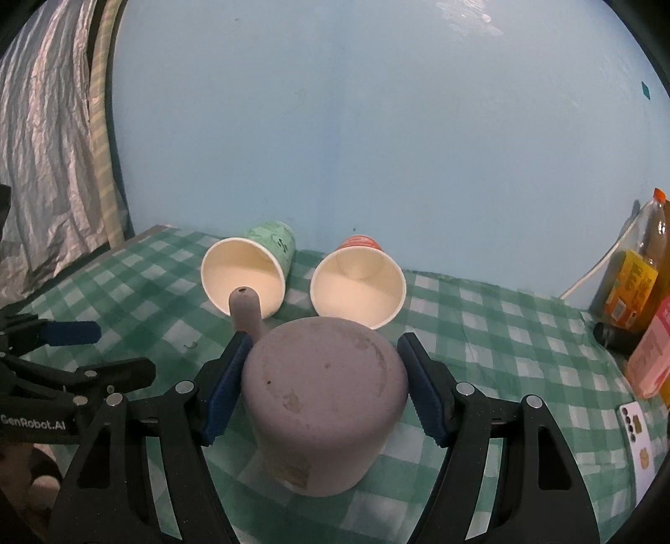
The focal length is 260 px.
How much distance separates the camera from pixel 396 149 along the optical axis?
295mm

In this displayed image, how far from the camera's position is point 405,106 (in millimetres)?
264

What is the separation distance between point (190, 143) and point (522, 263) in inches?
22.64

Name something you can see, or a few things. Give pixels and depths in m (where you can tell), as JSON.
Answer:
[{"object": "pink mug", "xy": [327, 398], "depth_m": 0.081}, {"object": "phone", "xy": [639, 435]}, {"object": "pink carton", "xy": [652, 355]}]

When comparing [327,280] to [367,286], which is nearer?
[327,280]

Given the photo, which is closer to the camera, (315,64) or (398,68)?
(398,68)

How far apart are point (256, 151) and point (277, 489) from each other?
0.396 meters

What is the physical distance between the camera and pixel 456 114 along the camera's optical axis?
0.815 ft

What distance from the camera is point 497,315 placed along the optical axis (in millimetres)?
281

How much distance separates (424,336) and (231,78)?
44.1 cm

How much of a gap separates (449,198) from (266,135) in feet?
0.886

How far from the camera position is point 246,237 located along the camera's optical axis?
0.230 meters

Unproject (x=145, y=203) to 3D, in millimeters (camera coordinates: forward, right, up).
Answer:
(459, -402, 152)

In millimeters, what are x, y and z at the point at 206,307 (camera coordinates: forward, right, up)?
(258, -130, -39)

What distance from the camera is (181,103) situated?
0.332 meters

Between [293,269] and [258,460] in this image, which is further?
[293,269]

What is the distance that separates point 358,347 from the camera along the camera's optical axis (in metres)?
0.102

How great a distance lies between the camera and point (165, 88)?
323 millimetres
